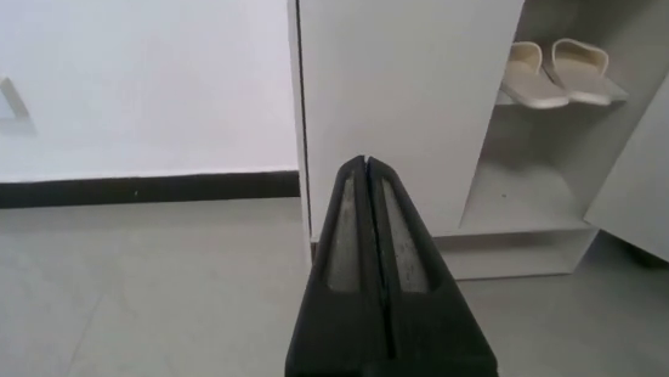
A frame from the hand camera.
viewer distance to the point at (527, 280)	23in
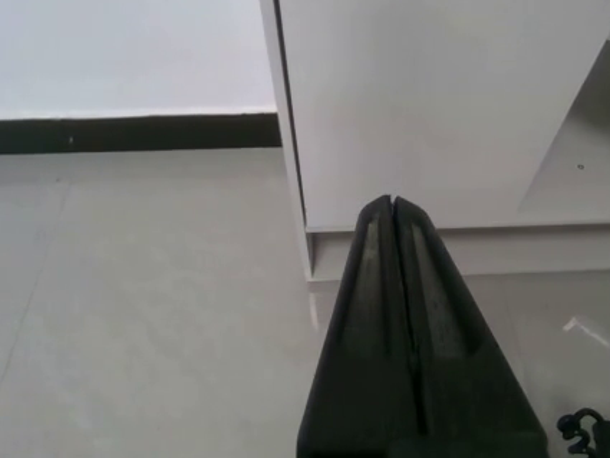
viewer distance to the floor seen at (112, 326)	20in
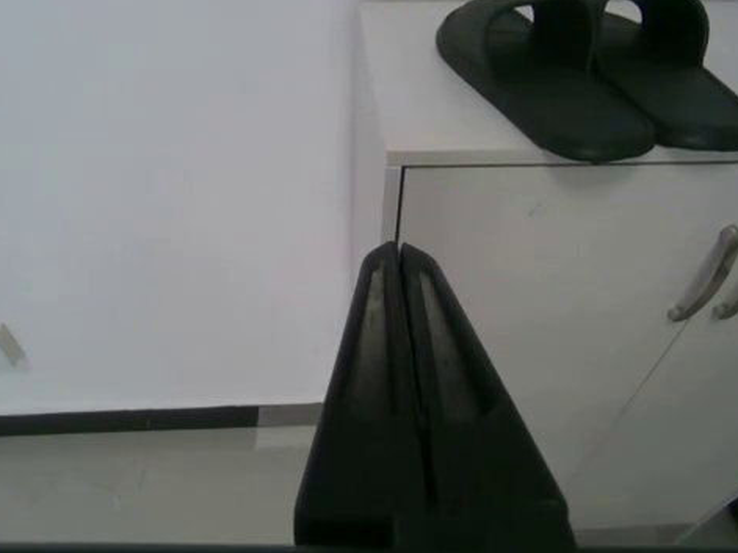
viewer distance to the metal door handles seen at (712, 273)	12in
